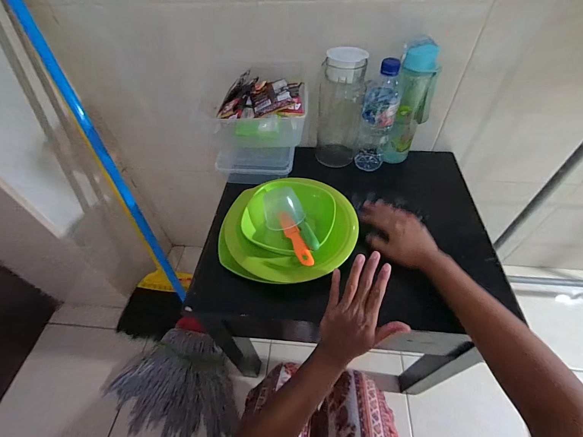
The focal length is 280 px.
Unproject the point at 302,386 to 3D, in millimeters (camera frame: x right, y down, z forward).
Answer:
(15, 226, 380)

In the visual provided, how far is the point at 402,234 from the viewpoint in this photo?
1.518ft

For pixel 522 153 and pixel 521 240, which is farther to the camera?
pixel 521 240

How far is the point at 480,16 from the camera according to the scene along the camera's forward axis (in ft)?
1.600

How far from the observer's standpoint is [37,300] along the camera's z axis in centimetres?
94.2

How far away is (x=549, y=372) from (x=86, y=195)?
927 millimetres

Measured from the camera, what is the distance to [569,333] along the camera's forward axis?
100.2 centimetres

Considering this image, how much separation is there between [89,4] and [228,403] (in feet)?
3.360

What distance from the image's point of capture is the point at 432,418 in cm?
73.2

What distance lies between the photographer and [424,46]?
48.3 centimetres

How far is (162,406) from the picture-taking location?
785 millimetres

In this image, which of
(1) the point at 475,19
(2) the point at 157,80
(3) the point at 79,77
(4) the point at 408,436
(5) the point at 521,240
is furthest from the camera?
(5) the point at 521,240

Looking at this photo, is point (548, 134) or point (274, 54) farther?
point (548, 134)

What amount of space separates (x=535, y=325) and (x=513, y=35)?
41.05 inches

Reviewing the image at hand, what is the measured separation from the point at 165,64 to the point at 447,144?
81.8 centimetres

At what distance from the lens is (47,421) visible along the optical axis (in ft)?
2.593

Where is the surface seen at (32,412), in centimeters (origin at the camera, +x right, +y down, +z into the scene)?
(-73.9, 55.1, 80.3)

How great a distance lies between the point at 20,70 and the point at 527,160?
113.2 centimetres

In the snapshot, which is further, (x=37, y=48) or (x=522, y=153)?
(x=522, y=153)

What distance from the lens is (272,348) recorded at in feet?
2.901

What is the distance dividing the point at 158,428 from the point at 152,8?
3.620 feet

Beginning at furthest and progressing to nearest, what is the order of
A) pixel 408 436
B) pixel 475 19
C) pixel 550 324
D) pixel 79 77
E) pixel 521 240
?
pixel 550 324 > pixel 521 240 > pixel 408 436 > pixel 79 77 > pixel 475 19

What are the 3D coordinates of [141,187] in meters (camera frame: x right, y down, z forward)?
(-0.499, -0.104, 0.938)
